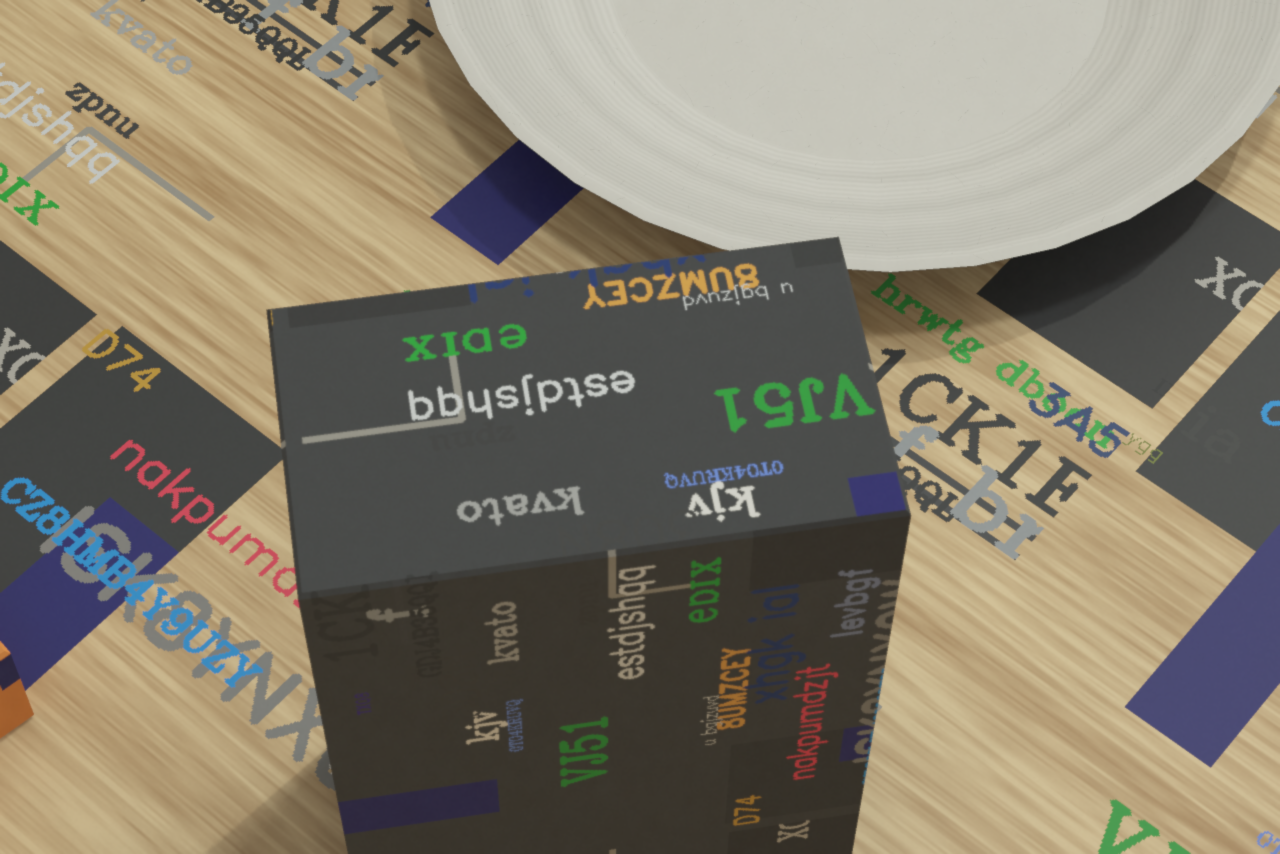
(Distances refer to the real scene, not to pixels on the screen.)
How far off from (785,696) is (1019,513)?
6.19 inches

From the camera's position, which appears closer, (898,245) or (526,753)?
(526,753)

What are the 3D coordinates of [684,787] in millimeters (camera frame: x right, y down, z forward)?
(8, 69, 512)

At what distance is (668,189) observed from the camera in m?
0.659

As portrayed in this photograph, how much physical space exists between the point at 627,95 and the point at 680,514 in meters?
0.268

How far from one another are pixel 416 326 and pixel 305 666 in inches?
6.51

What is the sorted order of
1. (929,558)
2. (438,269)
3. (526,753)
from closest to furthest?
1. (526,753)
2. (929,558)
3. (438,269)

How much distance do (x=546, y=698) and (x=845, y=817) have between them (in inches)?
3.55

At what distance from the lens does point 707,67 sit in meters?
0.699

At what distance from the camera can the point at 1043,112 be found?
2.265 feet

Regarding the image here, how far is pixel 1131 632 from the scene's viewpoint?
2.005 feet

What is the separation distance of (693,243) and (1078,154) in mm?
99

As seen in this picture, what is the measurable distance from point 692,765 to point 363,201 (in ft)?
0.743

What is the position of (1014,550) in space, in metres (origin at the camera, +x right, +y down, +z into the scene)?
(0.087, 0.029, 0.623)

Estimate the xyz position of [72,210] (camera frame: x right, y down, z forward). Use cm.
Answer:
(-14.3, -5.5, 67.6)

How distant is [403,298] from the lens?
46.3 cm

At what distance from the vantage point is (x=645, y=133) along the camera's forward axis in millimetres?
677

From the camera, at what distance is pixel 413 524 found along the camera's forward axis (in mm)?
438

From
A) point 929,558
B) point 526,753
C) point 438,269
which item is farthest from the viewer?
point 438,269

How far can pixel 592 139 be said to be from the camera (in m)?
0.668

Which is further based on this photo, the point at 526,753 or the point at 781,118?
the point at 781,118

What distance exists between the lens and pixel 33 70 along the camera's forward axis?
70.2 cm
